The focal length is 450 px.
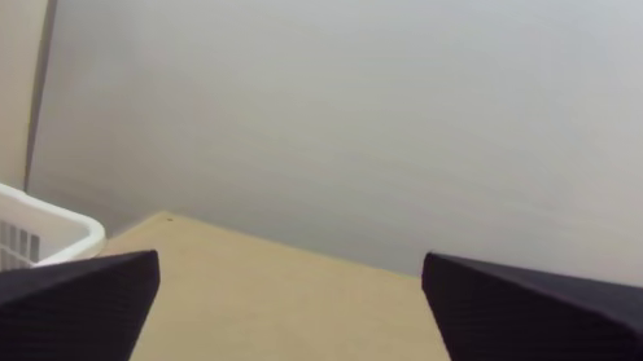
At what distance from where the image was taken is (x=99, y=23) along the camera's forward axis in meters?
0.665

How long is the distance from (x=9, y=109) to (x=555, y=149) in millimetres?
995

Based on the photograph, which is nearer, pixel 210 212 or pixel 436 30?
pixel 436 30

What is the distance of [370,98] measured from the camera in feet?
2.112

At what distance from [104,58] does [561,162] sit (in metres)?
0.771

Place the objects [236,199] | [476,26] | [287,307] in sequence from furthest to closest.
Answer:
[236,199] → [476,26] → [287,307]

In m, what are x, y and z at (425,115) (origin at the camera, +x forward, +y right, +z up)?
(0.641, 0.154, 0.094)

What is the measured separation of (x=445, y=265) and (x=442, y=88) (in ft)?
1.875

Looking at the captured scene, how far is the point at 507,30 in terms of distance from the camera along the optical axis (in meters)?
0.596

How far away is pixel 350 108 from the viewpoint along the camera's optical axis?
2.133 feet

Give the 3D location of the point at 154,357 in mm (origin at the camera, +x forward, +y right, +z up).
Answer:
(258, -105, -116)

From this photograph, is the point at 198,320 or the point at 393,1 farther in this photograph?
the point at 393,1

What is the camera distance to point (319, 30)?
627 millimetres

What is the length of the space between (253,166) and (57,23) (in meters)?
0.455

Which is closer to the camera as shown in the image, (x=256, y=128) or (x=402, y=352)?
(x=402, y=352)

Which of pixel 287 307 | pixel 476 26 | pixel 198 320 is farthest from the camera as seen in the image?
pixel 476 26

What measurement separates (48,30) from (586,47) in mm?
925

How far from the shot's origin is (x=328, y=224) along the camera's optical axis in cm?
68.9

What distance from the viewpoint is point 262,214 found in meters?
0.697

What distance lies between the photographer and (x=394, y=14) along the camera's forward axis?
1.999ft

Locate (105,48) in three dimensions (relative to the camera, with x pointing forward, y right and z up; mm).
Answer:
(673, -365, 222)

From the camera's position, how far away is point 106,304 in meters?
0.077

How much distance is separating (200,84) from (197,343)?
475 mm
